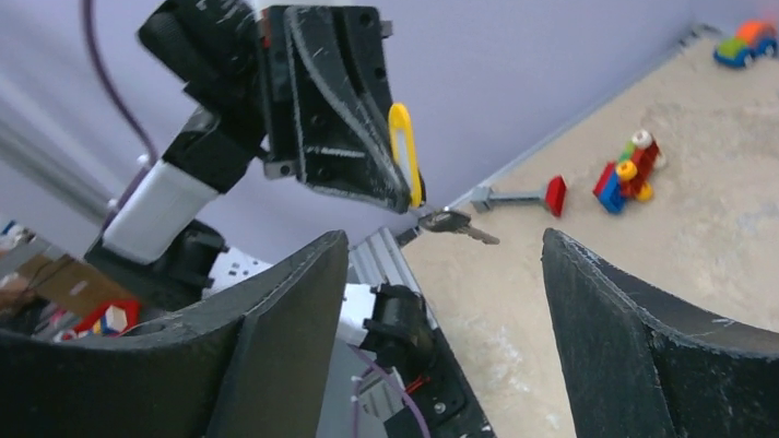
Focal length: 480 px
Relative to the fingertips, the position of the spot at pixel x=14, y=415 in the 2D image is lower.
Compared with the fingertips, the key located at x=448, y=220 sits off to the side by 0.3 cm to the right.
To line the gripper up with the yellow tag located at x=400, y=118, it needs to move 1.9 cm to the left.
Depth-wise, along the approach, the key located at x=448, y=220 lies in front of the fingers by 6.7 cm.
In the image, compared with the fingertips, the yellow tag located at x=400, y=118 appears higher.
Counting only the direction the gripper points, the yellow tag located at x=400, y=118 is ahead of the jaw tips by 8.8 cm.
